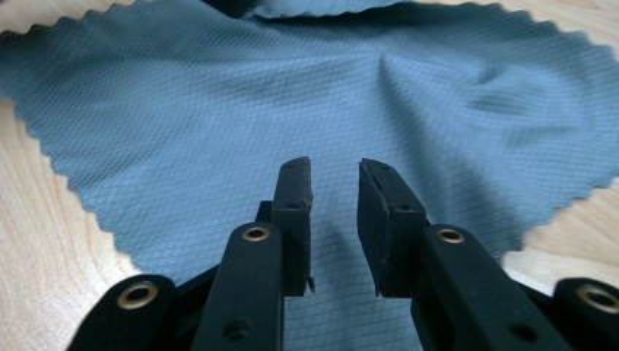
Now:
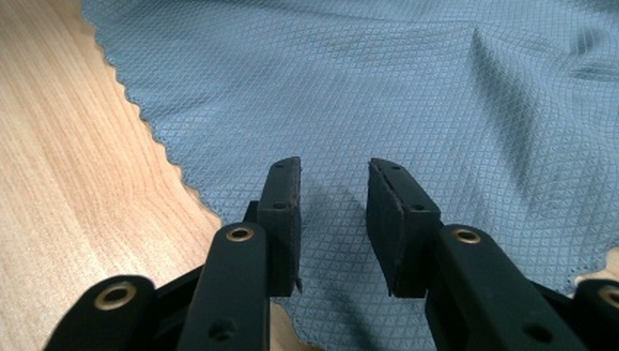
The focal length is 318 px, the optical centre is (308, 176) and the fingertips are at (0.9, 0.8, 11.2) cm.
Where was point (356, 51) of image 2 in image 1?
[272, 91]
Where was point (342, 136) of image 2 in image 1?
[265, 179]
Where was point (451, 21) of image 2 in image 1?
[358, 50]
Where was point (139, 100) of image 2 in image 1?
[66, 171]
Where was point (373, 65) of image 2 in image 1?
[289, 102]
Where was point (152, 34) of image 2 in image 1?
[74, 99]
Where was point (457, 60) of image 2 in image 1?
[368, 86]
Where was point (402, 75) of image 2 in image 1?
[318, 108]
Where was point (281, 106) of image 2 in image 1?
[206, 156]
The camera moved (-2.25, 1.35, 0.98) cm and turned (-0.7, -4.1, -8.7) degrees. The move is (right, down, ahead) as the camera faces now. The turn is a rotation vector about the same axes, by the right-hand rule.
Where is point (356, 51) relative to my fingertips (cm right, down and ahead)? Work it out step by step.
Same point in image 1: (272, 91)
Lens distortion: small
With the camera's turn undone = (272, 91) rotated by (0.7, 4.1, 8.7) degrees = (308, 84)
Parallax in x = 308 - 356 = -48 px
Pixels from centre = 308 - 308 = 0 px
Depth = (focal length * move right - pixels from centre * move ahead) / parallax = (318 * (-2.25) - 0 * 0.98) / (-48) = (-715.5 - 0) / (-48) = -715.5 / (-48) = 14.9 cm
Right of the camera = (x - centre x) * depth / focal length = (356 - 308) * 14.9 / 318 = 2.2 cm
Down from the camera = (y - centre y) * depth / focal length = (51 - 176) * 14.9 / 318 = -5.9 cm
From the fingertips = (right, down, depth) - fingertips = (2.2, -5.9, 14.9) - (0.9, 0.8, 11.2) = (1.3, -6.7, 3.7) cm
Between the fingers? no
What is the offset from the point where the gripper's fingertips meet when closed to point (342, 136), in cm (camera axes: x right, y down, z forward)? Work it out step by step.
Same point in image 1: (265, 179)
Lens distortion: small
With the camera's turn undone = (265, 179) rotated by (0.7, 4.1, 8.7) degrees = (288, 170)
Parallax in x = 288 - 342 = -54 px
Pixels from centre = 288 - 308 = -20 px
Depth = (focal length * move right - pixels from centre * move ahead) / parallax = (318 * (-2.25) - (-20) * 0.98) / (-54) = (-715.5 - (-19.6)) / (-54) = -695.9 / (-54) = 12.9 cm
Right of the camera = (x - centre x) * depth / focal length = (342 - 308) * 12.9 / 318 = 1.4 cm
Down from the camera = (y - centre y) * depth / focal length = (136 - 176) * 12.9 / 318 = -1.6 cm
From the fingertips = (right, down, depth) - fingertips = (1.4, -1.6, 12.9) - (0.9, 0.8, 11.2) = (0.5, -2.4, 1.7) cm
Between the fingers? no
